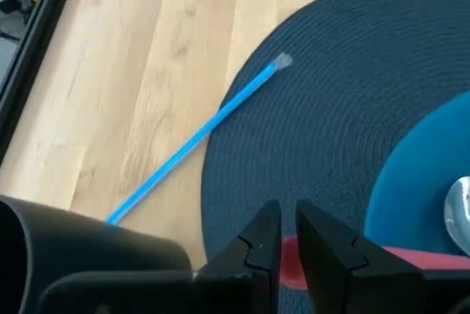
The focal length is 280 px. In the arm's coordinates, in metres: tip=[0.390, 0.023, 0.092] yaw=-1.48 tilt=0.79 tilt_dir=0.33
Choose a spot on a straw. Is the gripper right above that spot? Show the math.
Straw: at (196, 139)
Going straight down, the gripper lands at: (306, 241)
Gap right in the image ~ -0.087 m
Gap up in the image ~ 0.086 m
Image right, in the arm's axes = (cos(yaw), sin(yaw)) = (cos(-1.48), sin(-1.48)) = (0.091, -0.996)
Image up, in the arm's axes = (-sin(yaw), cos(yaw)) = (0.996, 0.091)
Move = gap right * image right + gap up * image up = -0.087 * (0.091, -0.996) + 0.086 * (0.996, 0.091) = (0.078, 0.094) m
Target = tip + move = (0.390, 0.023) + (0.078, 0.094) = (0.468, 0.117) m
Distance to move = sqrt(0.078**2 + 0.094**2) = 0.122 m
Lined up (within 0.02 m)? 0.122 >= 0.02, so no
